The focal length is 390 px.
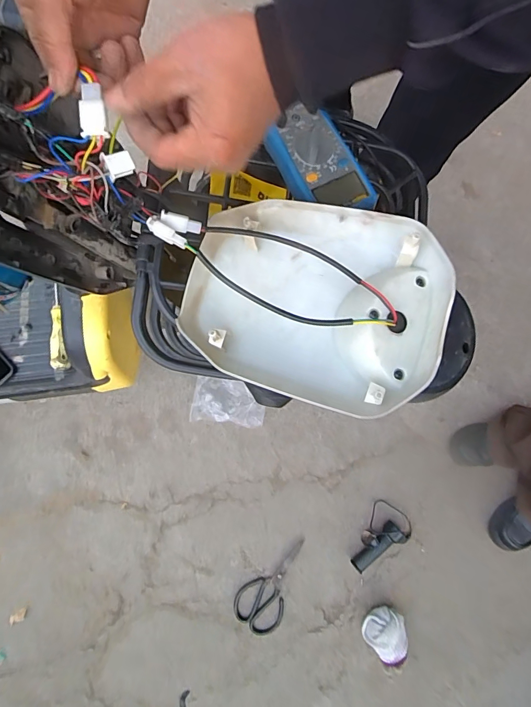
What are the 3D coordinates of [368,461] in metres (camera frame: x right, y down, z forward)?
(0.250, 0.263, 0.958)

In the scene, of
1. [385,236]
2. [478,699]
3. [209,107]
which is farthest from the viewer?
[478,699]

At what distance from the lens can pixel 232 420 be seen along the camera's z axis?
0.959 meters

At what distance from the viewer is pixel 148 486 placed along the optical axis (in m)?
0.940

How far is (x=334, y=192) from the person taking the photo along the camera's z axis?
39.0cm

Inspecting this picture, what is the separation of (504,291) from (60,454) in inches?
47.23

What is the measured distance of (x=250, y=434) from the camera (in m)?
0.965

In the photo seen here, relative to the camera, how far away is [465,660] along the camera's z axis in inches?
34.60

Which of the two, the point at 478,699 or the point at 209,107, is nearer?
the point at 209,107

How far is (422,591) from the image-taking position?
0.900 m

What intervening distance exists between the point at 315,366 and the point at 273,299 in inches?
3.20

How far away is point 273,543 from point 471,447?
1.682 ft

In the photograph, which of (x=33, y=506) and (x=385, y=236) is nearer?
(x=385, y=236)

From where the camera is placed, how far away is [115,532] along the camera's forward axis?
92.8 centimetres

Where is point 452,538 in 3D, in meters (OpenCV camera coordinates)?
(0.435, 0.429, 0.916)

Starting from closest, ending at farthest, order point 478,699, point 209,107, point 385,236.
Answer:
point 209,107 < point 385,236 < point 478,699

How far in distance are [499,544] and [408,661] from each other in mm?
332

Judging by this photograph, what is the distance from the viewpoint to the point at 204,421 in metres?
0.966

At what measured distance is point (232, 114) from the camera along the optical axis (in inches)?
9.73

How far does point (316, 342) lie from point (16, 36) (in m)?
0.349

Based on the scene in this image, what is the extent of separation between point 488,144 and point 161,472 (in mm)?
1210

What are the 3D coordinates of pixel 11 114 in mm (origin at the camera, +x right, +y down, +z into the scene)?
(-173, -164, 270)
